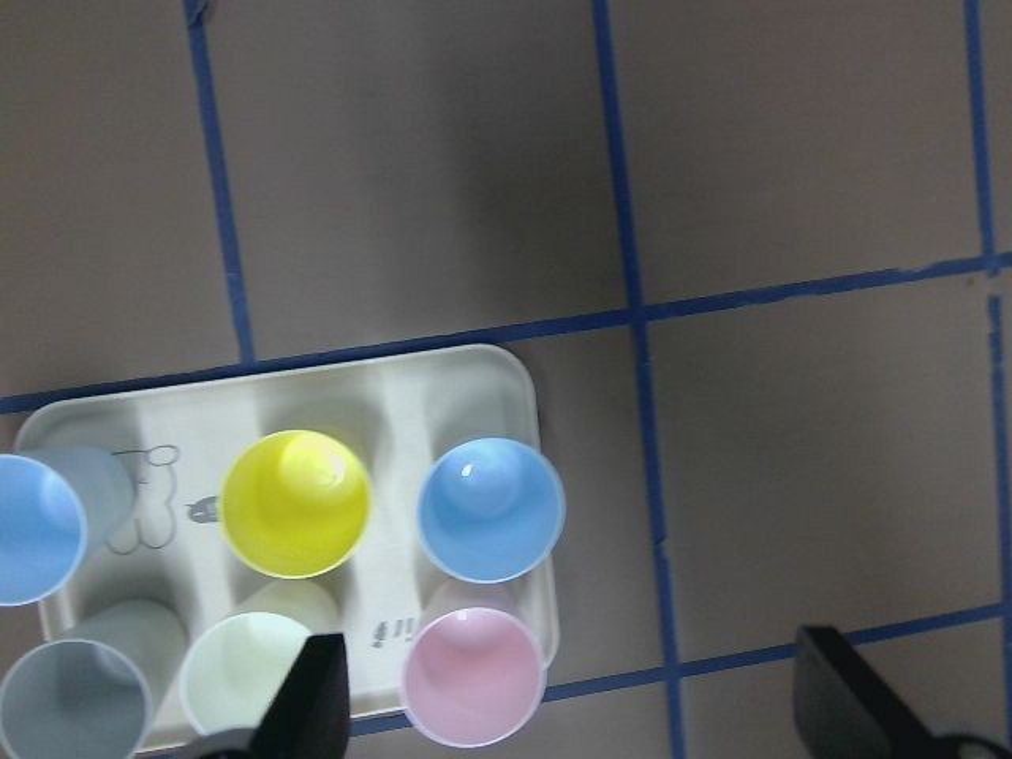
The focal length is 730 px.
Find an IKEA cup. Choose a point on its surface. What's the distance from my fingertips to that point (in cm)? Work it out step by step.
Where the fingertips would meet: at (567, 645), depth ≈ 16.0 cm
IKEA cup: at (293, 506), depth ≈ 43.4 cm
Forward = object depth − fingertip depth = 43.4 − 16.0 = 27.4 cm
Right of the fingertips ≈ -14.1 cm
Down from the fingertips ≈ 1.6 cm
Straight-line distance = √(forward² + right² + down²) = √(27.4² + (-14.1)² + 1.6²) = 30.9 cm
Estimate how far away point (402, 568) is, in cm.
46.9
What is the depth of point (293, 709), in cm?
11.7
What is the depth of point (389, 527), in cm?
46.5
